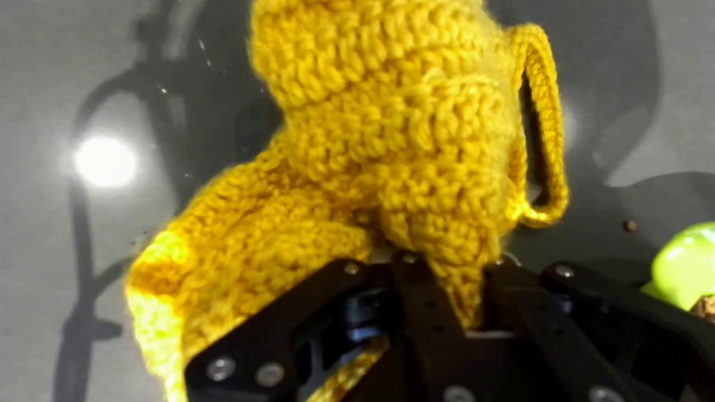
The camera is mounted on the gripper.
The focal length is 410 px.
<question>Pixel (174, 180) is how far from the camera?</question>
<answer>17.0 centimeters</answer>
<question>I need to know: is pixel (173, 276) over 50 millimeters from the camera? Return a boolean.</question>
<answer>true</answer>
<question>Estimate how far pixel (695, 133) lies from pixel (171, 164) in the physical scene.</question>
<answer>26.1 centimeters</answer>
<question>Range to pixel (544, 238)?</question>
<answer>19.9 centimeters</answer>
